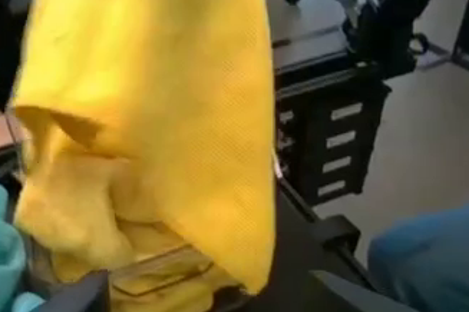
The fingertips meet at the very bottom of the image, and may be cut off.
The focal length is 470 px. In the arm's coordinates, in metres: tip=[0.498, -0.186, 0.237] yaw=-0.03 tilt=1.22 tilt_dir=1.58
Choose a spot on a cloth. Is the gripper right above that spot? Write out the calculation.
Cloth: pixel (144, 99)
Going straight down, the gripper lands: below the picture
Error right in the picture ≈ -0.030 m
Error up in the picture ≈ 0.196 m
Picture right, in the arm's axes = (cos(yaw), sin(yaw)) = (cos(-0.03), sin(-0.03)) = (1.000, -0.030)
Picture up, in the arm's axes = (-sin(yaw), cos(yaw)) = (0.030, 1.000)
Move = error right × picture right + error up × picture up = -0.030 × (1.000, -0.030) + 0.196 × (0.030, 1.000) = (-0.024, 0.197) m
Target = tip + move = (0.498, -0.186) + (-0.024, 0.197) = (0.474, 0.011) m
Length of the move = √((-0.024)² + 0.197²) = 0.198 m
Lined up (within 0.02 m)? 0.198 ≥ 0.02, so no
